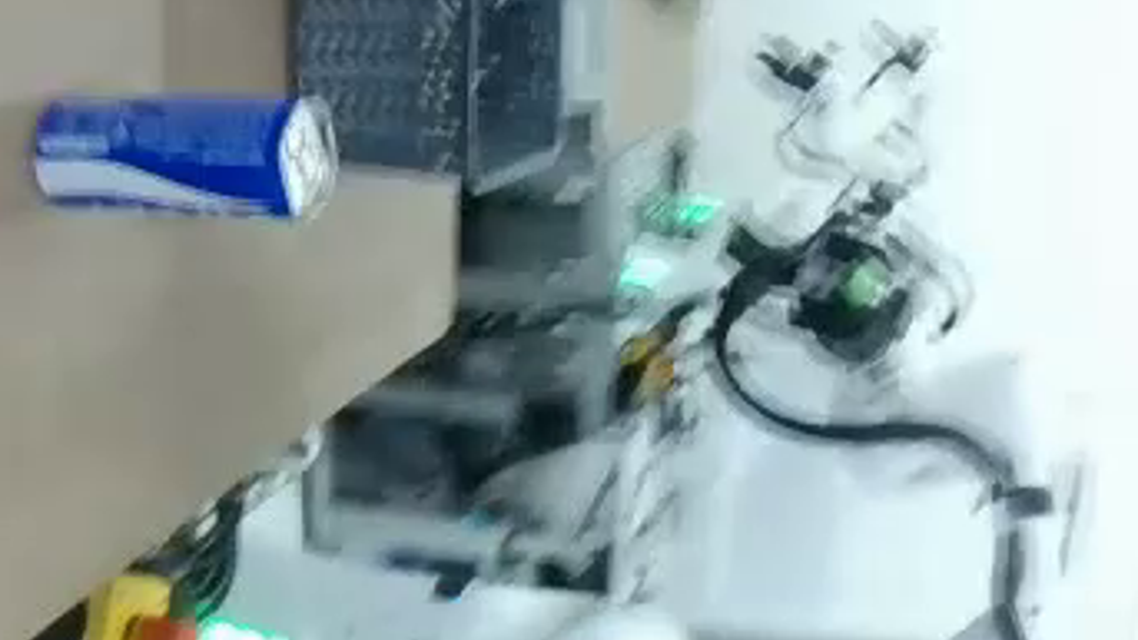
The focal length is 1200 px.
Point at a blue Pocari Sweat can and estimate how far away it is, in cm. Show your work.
Location: (137, 154)
Opposite edges: (185, 97), (185, 213)
Size in pixels = 213 - 97 = 116 px
True size ≈ 5.0 cm
Depth = focal length * true size / size in pixels = 1200 * 5.0 / 116 = 51.7 cm
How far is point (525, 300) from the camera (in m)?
2.546
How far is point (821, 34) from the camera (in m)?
3.667
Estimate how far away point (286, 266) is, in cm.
77.4
